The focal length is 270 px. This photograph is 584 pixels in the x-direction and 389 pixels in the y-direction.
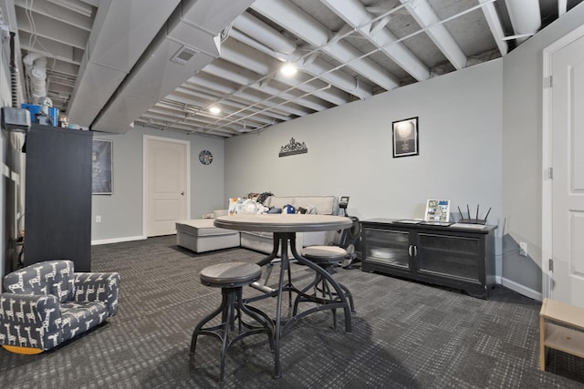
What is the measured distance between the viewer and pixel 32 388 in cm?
136

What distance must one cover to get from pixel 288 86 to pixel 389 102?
149cm

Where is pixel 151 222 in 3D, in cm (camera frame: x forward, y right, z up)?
(614, -325, -65)

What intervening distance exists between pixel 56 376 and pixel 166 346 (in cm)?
55

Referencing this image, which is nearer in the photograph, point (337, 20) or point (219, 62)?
point (337, 20)

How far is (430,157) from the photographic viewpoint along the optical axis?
3.48 m

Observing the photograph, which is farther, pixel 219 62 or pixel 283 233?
pixel 219 62

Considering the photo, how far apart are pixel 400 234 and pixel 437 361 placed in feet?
5.53

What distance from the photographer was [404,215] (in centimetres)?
371

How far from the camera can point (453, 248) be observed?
9.05 feet

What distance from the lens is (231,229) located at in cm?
165

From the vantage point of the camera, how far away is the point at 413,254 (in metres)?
3.01

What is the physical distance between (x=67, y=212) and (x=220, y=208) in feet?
16.7

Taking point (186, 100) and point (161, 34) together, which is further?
point (186, 100)

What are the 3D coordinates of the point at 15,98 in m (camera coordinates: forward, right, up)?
(2.79, -2.89, 1.00)

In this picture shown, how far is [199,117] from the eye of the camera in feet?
17.5

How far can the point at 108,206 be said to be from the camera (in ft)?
18.1

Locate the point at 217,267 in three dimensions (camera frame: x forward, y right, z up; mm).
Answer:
(1652, -460, -452)

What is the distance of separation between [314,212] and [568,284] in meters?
2.90

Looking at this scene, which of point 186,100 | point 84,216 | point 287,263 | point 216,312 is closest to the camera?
point 216,312

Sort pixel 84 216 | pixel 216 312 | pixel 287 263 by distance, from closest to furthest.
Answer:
pixel 216 312 → pixel 287 263 → pixel 84 216

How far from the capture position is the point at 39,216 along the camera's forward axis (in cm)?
216

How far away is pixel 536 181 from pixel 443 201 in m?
0.87
